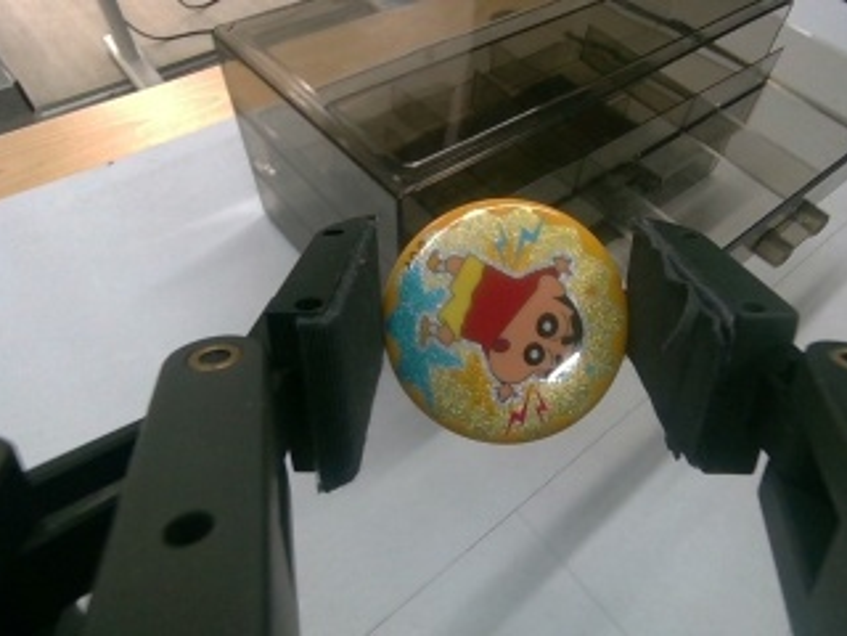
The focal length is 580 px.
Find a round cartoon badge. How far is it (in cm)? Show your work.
Pixel: (501, 295)
Opposite edges: (505, 200), (505, 441)
Size in the image = 441 - 200 = 241 px
Actual size ≈ 4.0 cm
Depth = focal length * actual size / size in the image = 580 * 4.0 / 241 = 9.6 cm
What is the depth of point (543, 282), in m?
0.095
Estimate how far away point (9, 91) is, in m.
1.447
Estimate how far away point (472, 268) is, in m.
0.095
